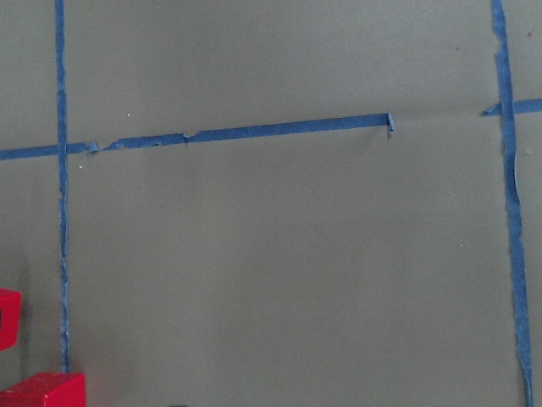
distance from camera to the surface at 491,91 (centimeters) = 31.4
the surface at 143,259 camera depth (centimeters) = 36.0
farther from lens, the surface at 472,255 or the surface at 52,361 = surface at 52,361
